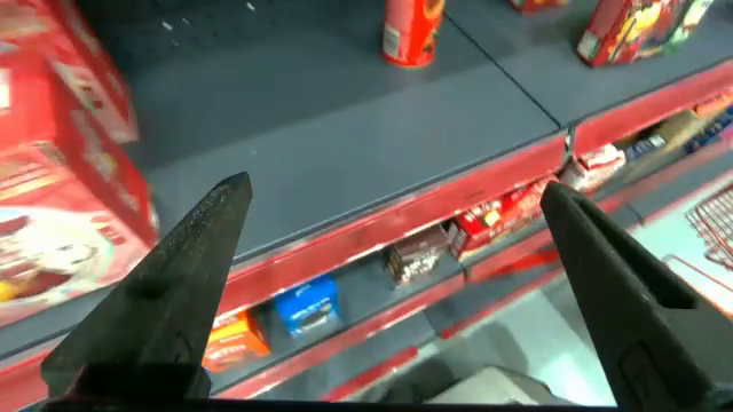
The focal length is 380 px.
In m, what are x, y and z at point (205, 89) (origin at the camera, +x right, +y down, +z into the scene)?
(-0.173, -0.138, 0.423)

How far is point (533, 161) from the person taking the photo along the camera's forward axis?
1.375 ft

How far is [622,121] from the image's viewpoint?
464 mm

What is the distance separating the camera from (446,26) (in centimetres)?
50.9

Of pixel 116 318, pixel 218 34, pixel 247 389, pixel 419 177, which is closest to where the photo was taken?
pixel 116 318

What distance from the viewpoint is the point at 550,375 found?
3.770 feet

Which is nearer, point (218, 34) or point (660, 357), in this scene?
point (660, 357)

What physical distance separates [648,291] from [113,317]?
0.351 feet

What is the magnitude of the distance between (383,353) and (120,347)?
1035 millimetres

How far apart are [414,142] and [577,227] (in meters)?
0.31

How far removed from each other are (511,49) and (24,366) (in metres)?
0.58

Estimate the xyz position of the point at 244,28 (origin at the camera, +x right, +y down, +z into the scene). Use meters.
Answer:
(-0.142, -0.225, 0.459)

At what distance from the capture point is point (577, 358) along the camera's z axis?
118.2cm

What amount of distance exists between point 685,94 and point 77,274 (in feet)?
2.29

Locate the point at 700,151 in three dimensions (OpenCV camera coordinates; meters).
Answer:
(0.840, -0.156, 0.937)

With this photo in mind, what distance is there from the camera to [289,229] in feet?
1.10

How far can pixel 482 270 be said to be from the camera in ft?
2.62

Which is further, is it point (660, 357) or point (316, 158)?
point (316, 158)

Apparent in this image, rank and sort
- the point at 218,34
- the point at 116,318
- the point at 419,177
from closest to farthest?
the point at 116,318 < the point at 419,177 < the point at 218,34

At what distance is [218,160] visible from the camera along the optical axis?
0.37 metres

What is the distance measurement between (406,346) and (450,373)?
7.78 inches

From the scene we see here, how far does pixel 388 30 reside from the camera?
436mm
